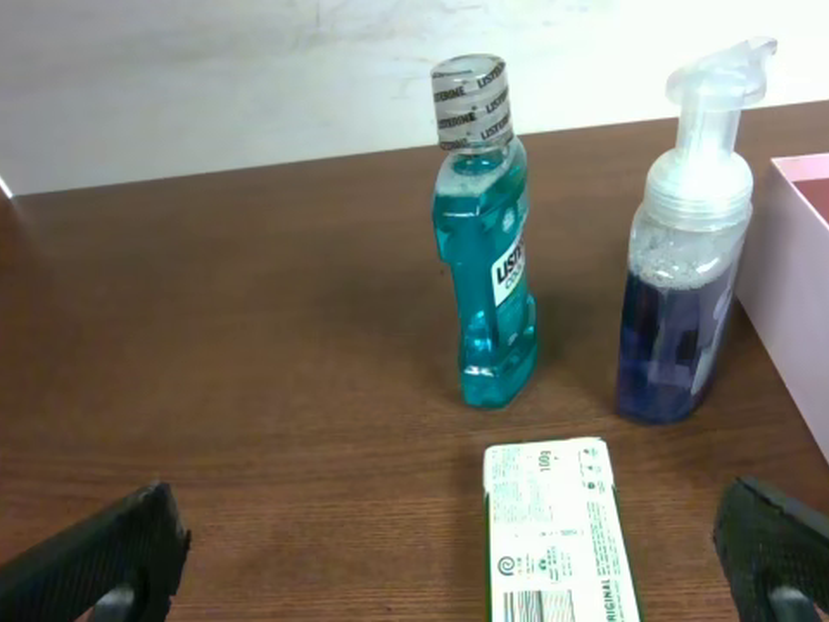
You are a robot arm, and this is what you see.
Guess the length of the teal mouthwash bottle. Roughly 17.6 centimetres
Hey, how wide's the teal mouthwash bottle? Roughly 4.0 centimetres
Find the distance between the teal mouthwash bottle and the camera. Roughly 23.7 centimetres
